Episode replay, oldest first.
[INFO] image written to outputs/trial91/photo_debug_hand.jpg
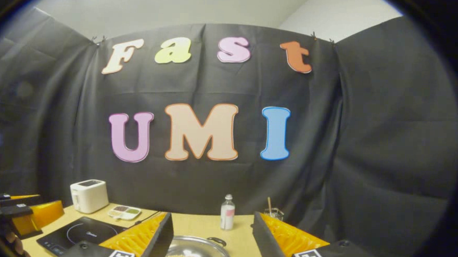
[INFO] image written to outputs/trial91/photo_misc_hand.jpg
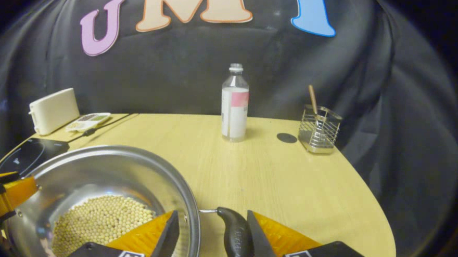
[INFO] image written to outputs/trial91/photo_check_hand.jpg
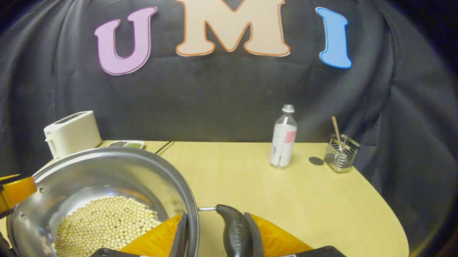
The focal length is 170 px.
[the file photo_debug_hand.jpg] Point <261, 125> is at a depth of 84.3 cm.
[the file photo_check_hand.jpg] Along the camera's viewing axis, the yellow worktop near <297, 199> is 33.8 cm out.
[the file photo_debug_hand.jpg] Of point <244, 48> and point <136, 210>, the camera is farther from point <244, 48>.
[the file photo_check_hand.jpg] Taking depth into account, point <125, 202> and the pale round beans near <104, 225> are 5.4 cm apart.
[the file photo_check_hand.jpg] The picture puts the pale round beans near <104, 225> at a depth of 13.4 cm.
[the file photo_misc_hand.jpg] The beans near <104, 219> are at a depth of 14.4 cm.
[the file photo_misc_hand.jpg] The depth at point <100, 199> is 17.8 cm.
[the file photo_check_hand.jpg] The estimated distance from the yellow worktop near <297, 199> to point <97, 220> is 40.0 cm.
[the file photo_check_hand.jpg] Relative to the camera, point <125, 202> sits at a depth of 18.0 cm.
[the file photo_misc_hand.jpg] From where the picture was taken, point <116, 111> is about 57.0 cm away.
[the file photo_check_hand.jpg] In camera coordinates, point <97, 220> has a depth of 13.7 cm.
